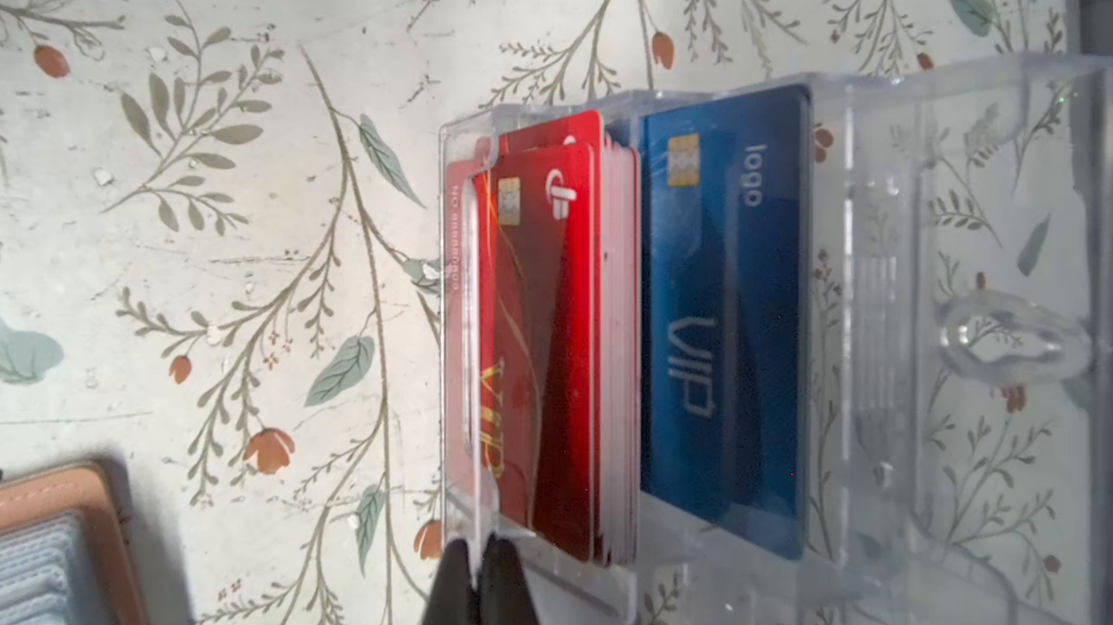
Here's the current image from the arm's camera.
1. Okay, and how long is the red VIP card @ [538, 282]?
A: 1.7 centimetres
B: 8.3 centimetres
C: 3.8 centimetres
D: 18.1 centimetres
B
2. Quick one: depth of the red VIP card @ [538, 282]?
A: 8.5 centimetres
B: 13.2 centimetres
B
